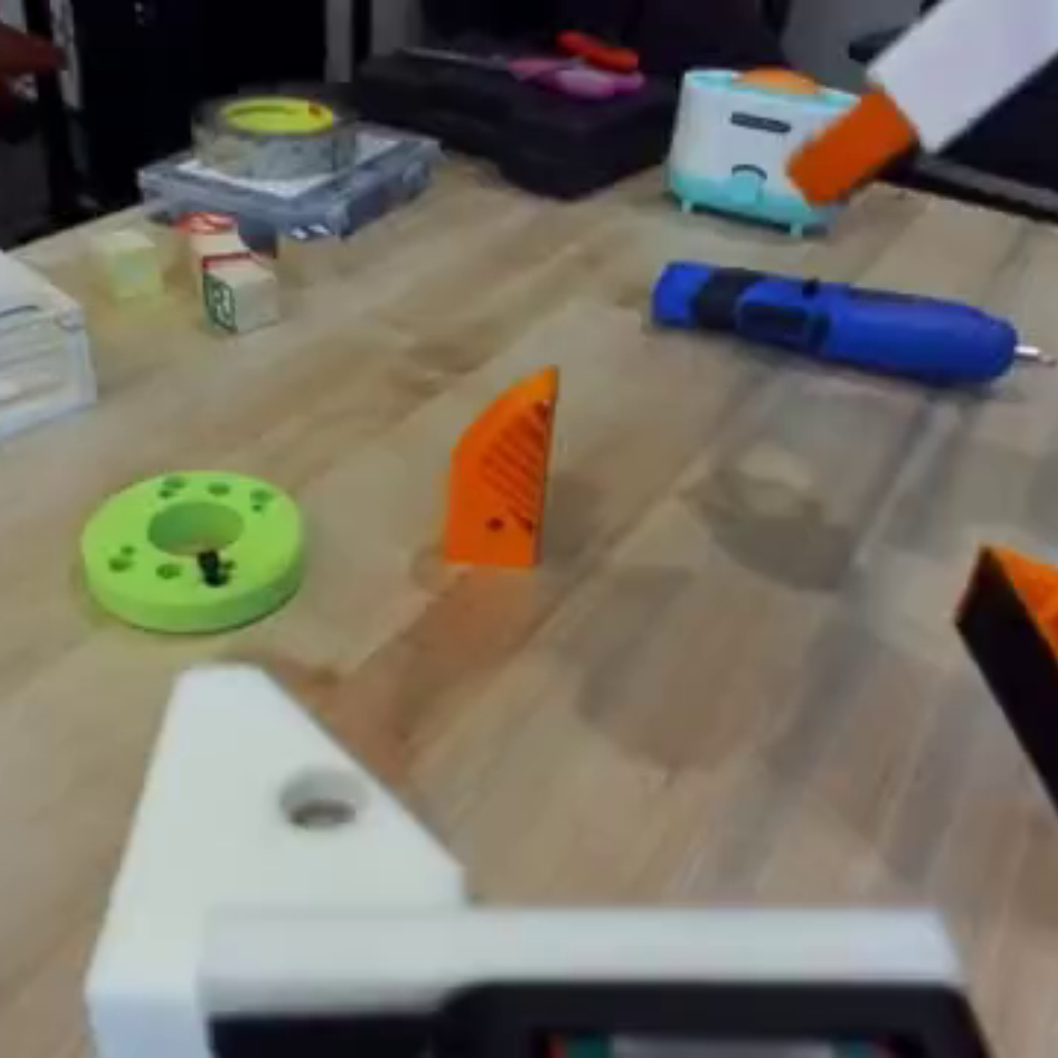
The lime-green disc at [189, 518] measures 8 cm across.
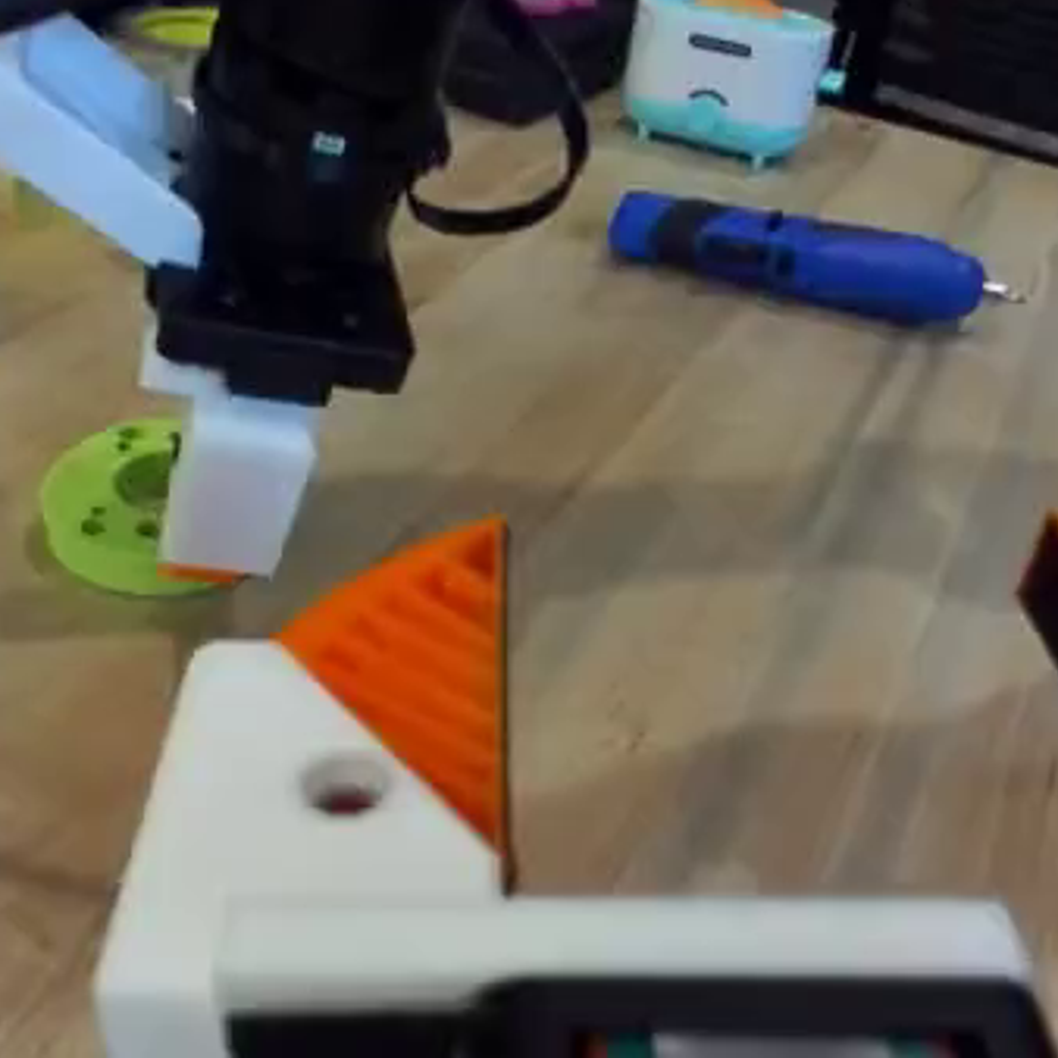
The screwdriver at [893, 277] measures 4 cm across.
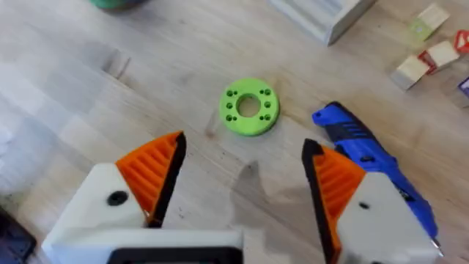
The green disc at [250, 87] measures 9 cm across.
